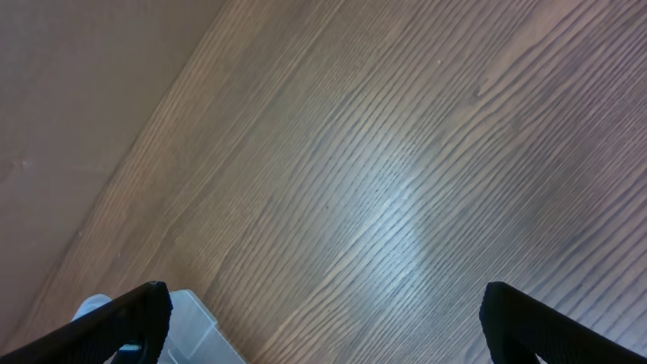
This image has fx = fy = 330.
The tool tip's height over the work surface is 293mm.
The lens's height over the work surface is 383mm.
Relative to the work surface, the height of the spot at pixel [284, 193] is 0mm.
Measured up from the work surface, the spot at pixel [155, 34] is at 61mm.
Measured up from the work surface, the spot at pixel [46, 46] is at 160mm.
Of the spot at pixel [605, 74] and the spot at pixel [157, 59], the spot at pixel [605, 74] is lower.
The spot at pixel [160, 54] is 40mm above the work surface.
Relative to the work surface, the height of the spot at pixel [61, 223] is 27mm.
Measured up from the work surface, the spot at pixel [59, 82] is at 132mm.
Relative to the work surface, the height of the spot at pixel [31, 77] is 159mm.
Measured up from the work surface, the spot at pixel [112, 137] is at 33mm.
